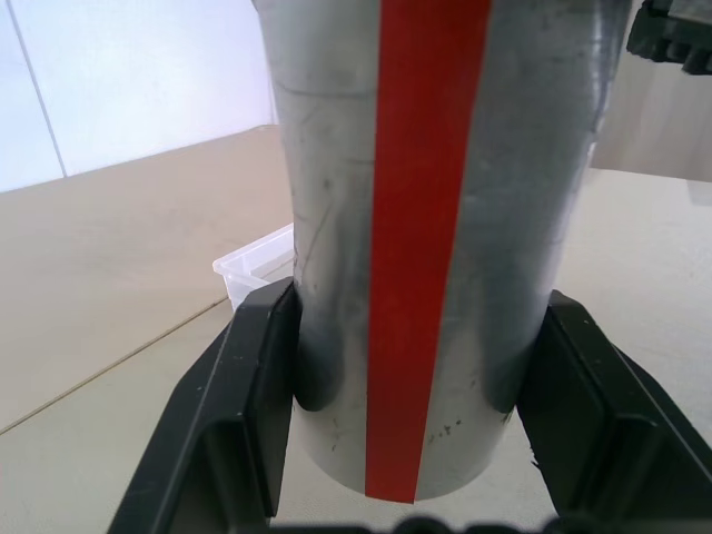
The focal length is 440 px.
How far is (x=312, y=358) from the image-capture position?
0.255 feet

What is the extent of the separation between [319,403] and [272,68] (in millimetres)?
57

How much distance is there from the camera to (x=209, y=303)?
0.294 m

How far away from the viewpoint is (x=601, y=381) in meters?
0.063

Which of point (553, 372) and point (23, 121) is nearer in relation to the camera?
point (553, 372)

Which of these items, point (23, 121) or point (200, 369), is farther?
point (23, 121)

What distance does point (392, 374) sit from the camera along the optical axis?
0.070 m

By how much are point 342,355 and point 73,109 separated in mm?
646

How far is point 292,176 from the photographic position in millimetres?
66

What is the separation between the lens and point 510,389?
0.078 metres

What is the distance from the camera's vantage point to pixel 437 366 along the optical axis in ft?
0.225

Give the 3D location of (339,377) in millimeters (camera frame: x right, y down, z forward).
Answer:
(-3, 18, 74)

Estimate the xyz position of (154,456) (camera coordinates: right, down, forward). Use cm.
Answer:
(-2.7, 2.5, 5.8)

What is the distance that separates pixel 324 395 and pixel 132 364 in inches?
8.27

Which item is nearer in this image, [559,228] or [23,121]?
[559,228]

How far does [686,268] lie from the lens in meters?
0.337

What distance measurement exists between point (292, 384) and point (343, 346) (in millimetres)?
20
